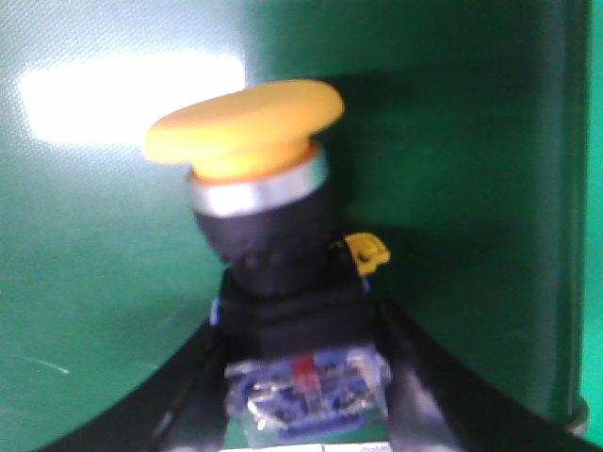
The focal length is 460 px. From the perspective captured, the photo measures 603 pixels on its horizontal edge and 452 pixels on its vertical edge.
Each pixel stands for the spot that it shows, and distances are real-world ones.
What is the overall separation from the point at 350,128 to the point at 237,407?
69 millimetres

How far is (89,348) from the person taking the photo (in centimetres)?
13.7

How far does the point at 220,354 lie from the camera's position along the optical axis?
0.312 feet

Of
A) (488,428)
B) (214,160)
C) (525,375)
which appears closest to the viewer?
(488,428)

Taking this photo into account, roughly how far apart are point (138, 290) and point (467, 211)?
0.301 ft

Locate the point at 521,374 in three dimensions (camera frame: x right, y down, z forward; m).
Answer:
(0.062, 0.045, 0.131)

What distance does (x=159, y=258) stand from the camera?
12.7 centimetres

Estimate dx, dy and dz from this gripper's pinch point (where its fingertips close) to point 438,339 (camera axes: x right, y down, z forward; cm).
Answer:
(3.6, 0.3, 1.3)

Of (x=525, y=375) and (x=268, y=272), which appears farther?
(x=525, y=375)

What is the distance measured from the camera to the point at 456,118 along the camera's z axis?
11.2 centimetres

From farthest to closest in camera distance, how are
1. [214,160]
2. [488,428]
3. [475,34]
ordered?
[475,34], [214,160], [488,428]

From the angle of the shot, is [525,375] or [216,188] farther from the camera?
[525,375]

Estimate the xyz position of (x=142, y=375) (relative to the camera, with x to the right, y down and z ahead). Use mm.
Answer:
(-46, 48, 139)

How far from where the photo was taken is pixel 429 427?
0.243ft

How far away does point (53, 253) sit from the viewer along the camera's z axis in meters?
0.13

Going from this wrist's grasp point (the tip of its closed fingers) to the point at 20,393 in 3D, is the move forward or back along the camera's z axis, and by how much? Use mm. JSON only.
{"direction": "forward", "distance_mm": 26}

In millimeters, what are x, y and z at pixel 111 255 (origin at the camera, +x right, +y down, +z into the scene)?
(-51, 11, 127)

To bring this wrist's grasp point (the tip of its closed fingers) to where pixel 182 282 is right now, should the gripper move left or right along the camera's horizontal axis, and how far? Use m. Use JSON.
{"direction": "left", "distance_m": 0.035}

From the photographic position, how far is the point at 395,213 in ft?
0.39

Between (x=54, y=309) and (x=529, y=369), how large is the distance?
0.14m

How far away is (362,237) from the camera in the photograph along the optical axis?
0.389 feet

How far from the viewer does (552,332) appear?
0.13 meters

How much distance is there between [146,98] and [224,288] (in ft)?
0.16

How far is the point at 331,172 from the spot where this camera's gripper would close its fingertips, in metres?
0.04

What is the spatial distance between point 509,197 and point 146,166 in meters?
0.09

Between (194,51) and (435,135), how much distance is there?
61 millimetres

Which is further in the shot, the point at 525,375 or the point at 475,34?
the point at 525,375
